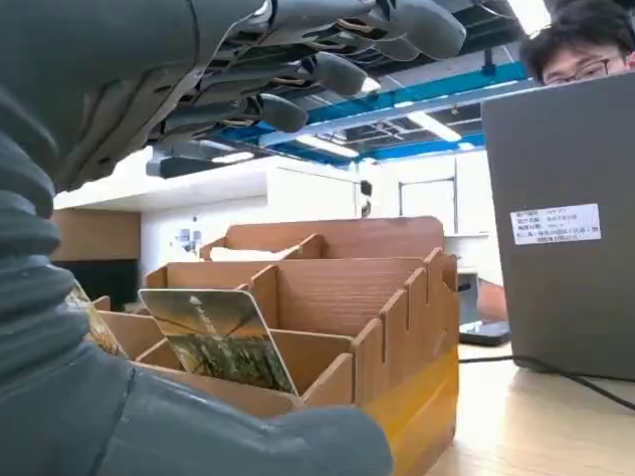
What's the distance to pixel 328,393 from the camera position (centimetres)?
Roughly 14.0 cm
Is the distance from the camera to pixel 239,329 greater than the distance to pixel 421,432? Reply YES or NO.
NO
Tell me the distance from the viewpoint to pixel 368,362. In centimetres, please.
Roughly 15.9 cm
